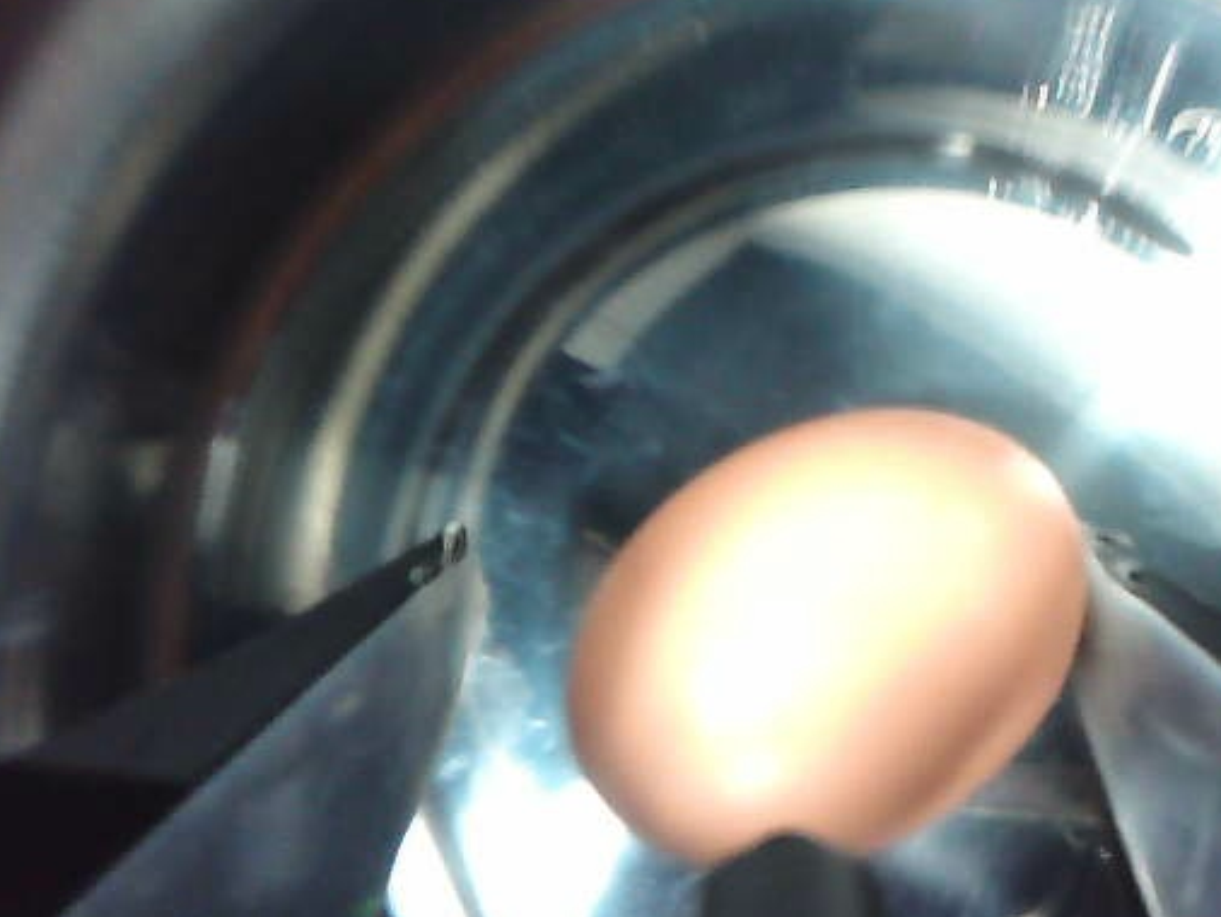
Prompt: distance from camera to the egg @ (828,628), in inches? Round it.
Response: ~4 in

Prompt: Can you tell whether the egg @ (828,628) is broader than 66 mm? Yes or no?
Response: no

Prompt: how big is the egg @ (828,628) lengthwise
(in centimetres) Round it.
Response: ~6 cm

